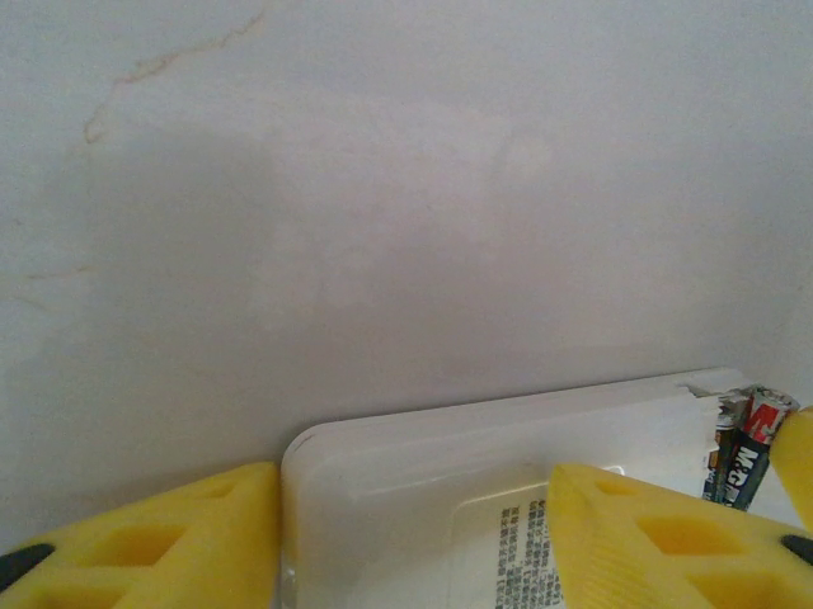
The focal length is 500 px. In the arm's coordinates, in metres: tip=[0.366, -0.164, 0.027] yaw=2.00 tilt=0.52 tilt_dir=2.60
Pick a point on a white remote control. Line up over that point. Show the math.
White remote control: pixel (419, 438)
Spot straight below the gripper: (415, 489)
Gap right in the picture ≈ 0.001 m
Gap up in the picture ≈ 0.011 m
Picture right, in the arm's axes = (cos(yaw), sin(yaw)) = (cos(2.00), sin(2.00)) = (-0.416, 0.909)
Picture up, in the arm's axes = (-sin(yaw), cos(yaw)) = (-0.909, -0.416)
Move = gap right × picture right + gap up × picture up = 0.001 × (-0.416, 0.909) + 0.011 × (-0.909, -0.416) = (-0.010, -0.004) m
New position = tip + move = (0.366, -0.164) + (-0.010, -0.004) = (0.356, -0.168) m
Distance to move = √((-0.010)² + (-0.004)²) = 0.011 m
Lined up before the move (within 0.02 m)? 0.011 < 0.02, so yes
